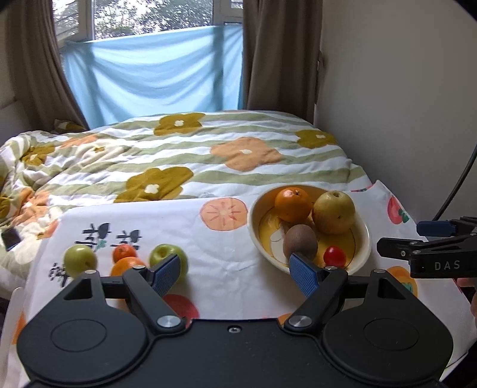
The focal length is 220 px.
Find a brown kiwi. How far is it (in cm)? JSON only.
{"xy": [300, 239], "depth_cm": 29.0}
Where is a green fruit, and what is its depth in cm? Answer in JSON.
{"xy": [80, 258], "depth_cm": 24.7}
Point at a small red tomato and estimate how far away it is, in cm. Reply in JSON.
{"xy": [333, 256], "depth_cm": 28.2}
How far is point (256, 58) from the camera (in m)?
1.171
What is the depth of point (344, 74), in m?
0.993
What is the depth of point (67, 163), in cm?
84.3
